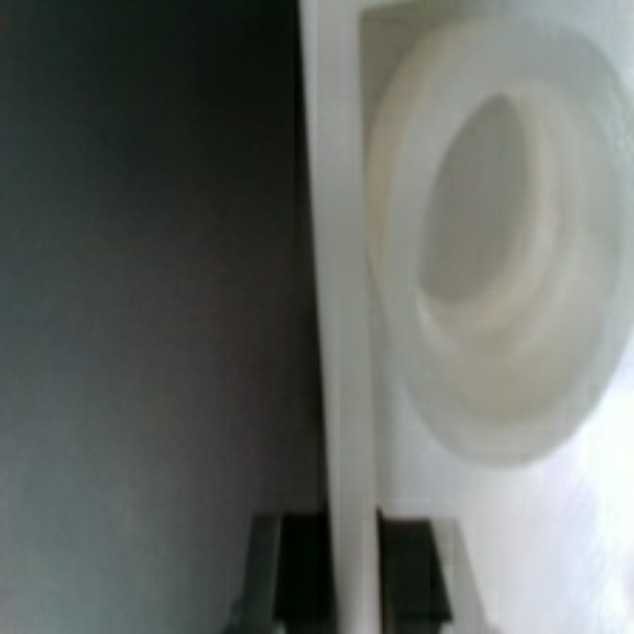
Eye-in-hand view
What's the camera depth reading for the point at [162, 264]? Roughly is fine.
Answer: 3 inches
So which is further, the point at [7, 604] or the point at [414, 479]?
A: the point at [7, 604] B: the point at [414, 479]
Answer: A
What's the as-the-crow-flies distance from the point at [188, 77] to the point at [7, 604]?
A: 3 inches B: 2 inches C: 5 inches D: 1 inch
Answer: A
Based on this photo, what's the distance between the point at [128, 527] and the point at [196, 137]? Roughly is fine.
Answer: 2 inches
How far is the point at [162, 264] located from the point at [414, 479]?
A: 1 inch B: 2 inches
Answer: B
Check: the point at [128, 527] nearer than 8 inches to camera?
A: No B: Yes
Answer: B
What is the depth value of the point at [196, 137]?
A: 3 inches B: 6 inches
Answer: A
